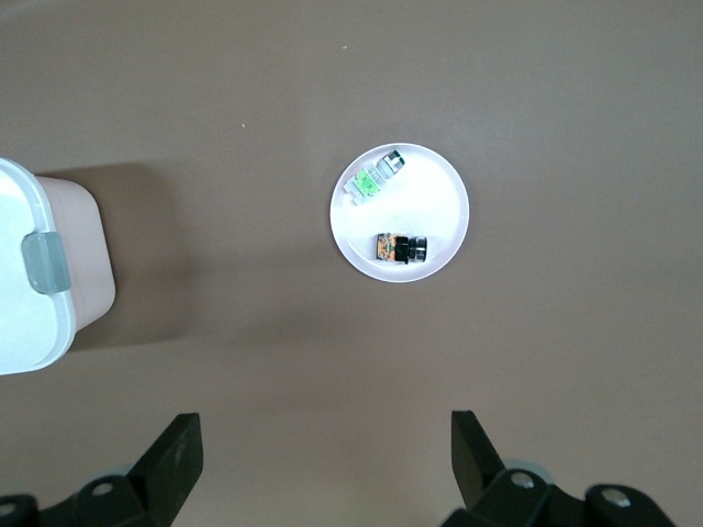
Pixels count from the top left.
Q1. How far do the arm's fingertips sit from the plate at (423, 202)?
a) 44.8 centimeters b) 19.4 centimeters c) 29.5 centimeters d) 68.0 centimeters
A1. a)

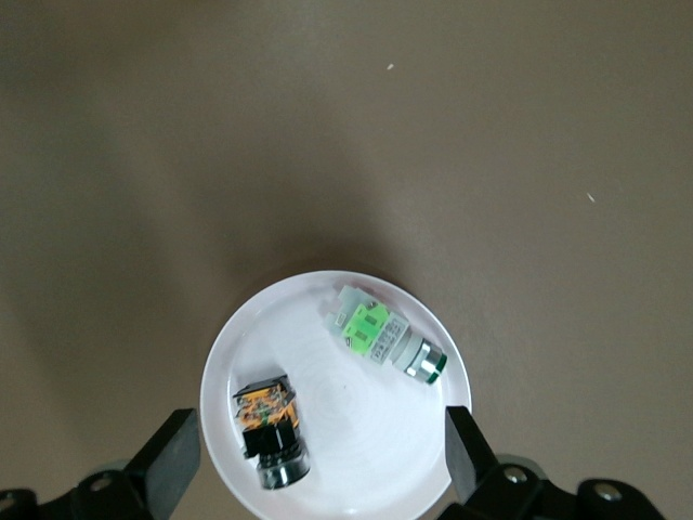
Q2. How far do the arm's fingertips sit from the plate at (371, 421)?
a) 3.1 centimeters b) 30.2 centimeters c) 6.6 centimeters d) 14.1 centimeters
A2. d)

